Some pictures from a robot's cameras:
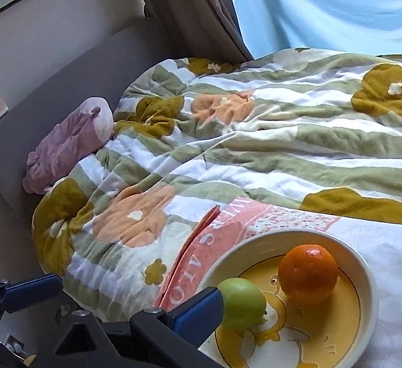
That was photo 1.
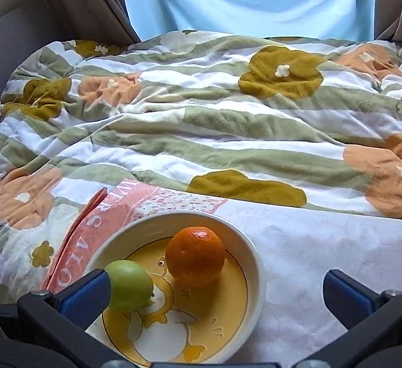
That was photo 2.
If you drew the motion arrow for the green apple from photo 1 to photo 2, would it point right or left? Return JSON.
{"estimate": "left"}
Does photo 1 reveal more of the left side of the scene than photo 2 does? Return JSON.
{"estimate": "yes"}
